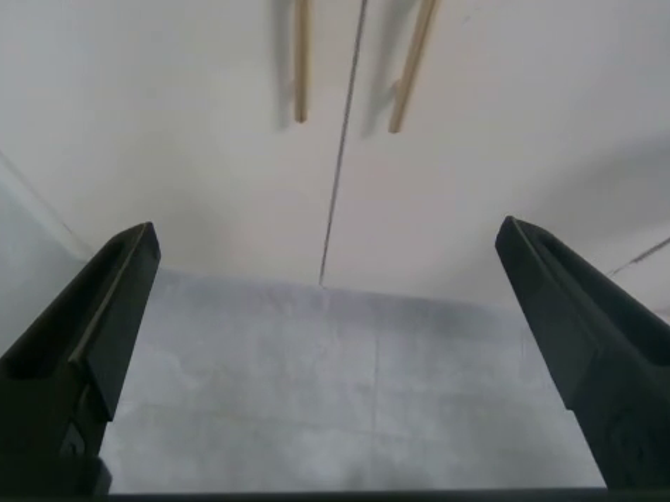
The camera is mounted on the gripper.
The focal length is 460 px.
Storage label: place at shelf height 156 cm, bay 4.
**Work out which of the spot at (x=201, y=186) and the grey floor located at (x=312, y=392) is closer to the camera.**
The spot at (x=201, y=186)

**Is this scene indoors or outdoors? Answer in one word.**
Indoors

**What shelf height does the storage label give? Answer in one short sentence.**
The label gives a shelf height of 156 cm.

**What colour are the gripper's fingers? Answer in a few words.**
Black or very dark grey

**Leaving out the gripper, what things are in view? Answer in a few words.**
White door panels, two rod-like handles, grey tiled floor

